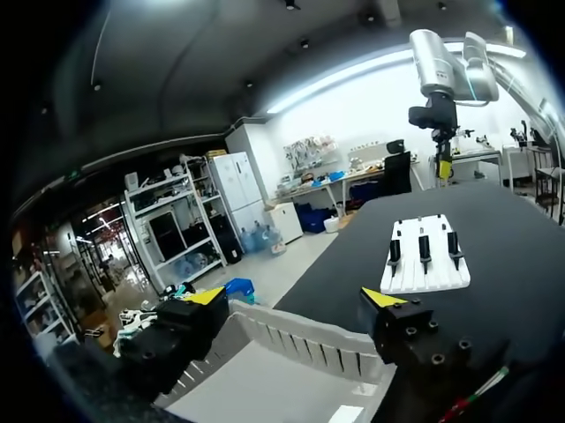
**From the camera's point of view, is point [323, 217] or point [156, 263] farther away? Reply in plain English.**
Farther: point [323, 217]

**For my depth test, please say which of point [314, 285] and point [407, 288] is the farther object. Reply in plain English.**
Farther: point [314, 285]

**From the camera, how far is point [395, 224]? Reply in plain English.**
Somewhere near 48.1 centimetres.

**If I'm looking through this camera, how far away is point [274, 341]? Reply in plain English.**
21.0 centimetres or so.

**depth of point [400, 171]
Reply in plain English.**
I'd say 190.8 centimetres.

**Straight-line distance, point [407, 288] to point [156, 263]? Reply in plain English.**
Estimated: 309.6 centimetres.

